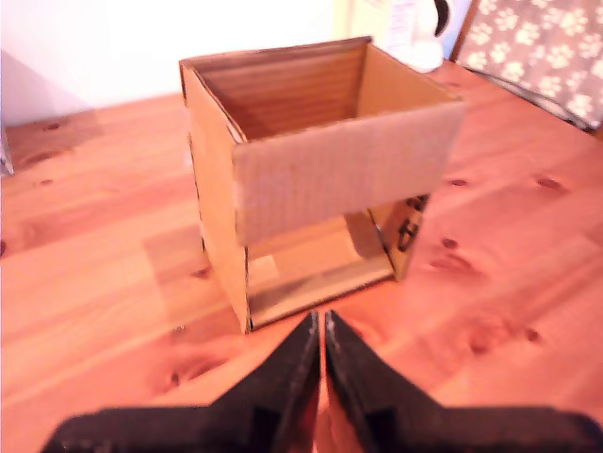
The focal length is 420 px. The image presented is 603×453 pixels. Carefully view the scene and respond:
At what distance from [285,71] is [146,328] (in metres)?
0.21

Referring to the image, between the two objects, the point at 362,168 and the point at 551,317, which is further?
the point at 551,317

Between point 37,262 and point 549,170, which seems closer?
point 37,262

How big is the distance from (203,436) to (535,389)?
0.31 m

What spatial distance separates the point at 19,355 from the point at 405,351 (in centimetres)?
27.1

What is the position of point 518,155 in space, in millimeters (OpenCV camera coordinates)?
(265, -93, 529)

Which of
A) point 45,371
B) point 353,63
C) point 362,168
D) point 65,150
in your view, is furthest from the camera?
point 65,150

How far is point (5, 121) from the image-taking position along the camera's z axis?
512 millimetres

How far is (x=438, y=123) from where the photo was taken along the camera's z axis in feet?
0.82

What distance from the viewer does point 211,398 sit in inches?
10.97

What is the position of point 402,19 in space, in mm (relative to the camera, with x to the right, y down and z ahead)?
(146, -312, 634)

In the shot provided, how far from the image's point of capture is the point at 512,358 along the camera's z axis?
31.4cm

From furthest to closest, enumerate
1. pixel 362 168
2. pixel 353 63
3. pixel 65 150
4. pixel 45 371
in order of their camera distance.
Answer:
1. pixel 65 150
2. pixel 353 63
3. pixel 45 371
4. pixel 362 168

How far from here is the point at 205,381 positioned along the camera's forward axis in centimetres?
28.7

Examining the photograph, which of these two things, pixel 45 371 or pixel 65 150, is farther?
pixel 65 150

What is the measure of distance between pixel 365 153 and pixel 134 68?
1.452 ft

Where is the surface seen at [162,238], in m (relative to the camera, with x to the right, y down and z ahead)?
(-0.128, 0.007, 0.386)

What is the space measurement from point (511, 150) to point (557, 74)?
7.75 inches

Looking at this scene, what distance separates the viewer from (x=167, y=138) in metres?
0.51

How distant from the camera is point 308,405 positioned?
94mm

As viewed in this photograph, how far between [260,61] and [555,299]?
30.3 centimetres

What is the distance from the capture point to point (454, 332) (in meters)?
0.33

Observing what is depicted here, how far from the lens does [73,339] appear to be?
30.5 cm
